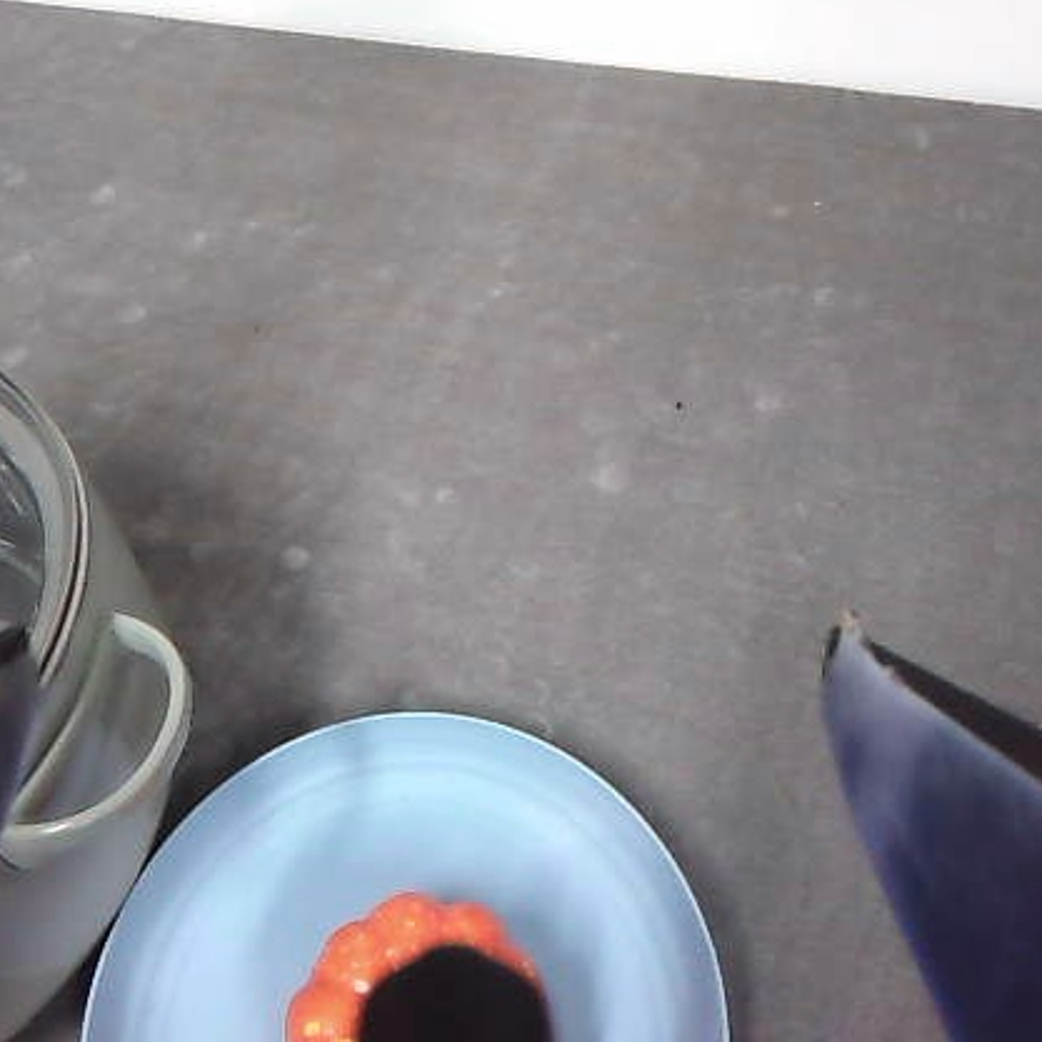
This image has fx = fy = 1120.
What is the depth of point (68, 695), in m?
0.318
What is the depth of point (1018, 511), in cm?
48.1
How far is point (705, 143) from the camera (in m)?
0.670
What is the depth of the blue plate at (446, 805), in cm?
37.4
